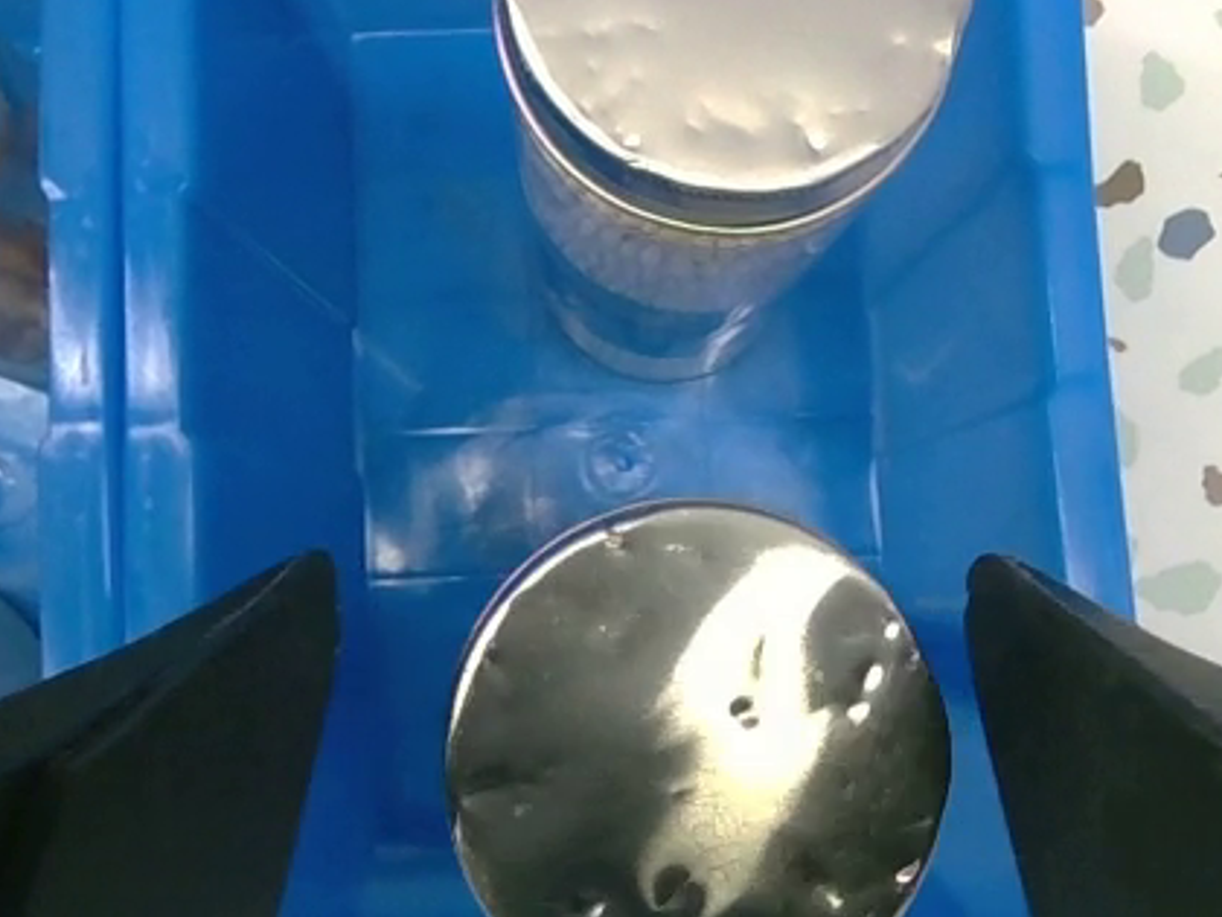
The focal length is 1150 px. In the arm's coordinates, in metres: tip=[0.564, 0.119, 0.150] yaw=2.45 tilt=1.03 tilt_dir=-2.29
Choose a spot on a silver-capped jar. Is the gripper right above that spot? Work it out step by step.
Silver-capped jar: at (699, 755)
Spot straight below the gripper: (649, 583)
Error right in the picture ≈ 0.005 m
Error up in the picture ≈ -0.020 m
Picture right, in the arm's axes = (cos(yaw), sin(yaw)) = (cos(2.45), sin(2.45)) = (-0.770, 0.638)
Picture up, in the arm's axes = (-sin(yaw), cos(yaw)) = (-0.638, -0.770)
Move = error right · picture right + error up · picture up = 0.005 · (-0.770, 0.638) + (-0.020) · (-0.638, -0.770) = (0.009, 0.019) m
Goal = tip + move = (0.564, 0.119) + (0.009, 0.019) = (0.573, 0.138) m
Distance to move = √(0.009² + 0.019²) = 0.021 m
Lined up (within 0.02 m)? 0.021 ≥ 0.02, so no
